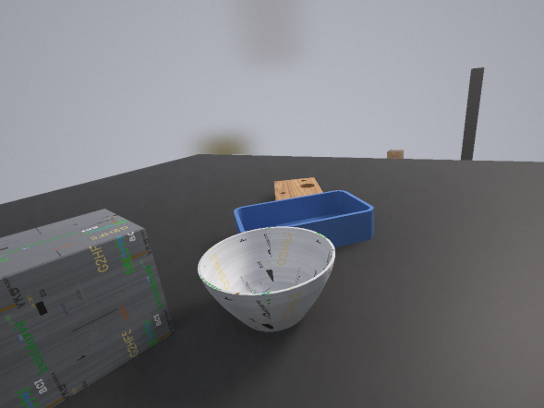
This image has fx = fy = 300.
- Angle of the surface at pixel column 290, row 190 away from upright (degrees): 90 degrees
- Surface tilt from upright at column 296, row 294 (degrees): 15 degrees
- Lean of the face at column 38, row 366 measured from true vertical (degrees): 0 degrees
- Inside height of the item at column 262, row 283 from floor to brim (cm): 4.4cm
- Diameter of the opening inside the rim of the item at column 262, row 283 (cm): 9.8cm
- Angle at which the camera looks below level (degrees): 19 degrees
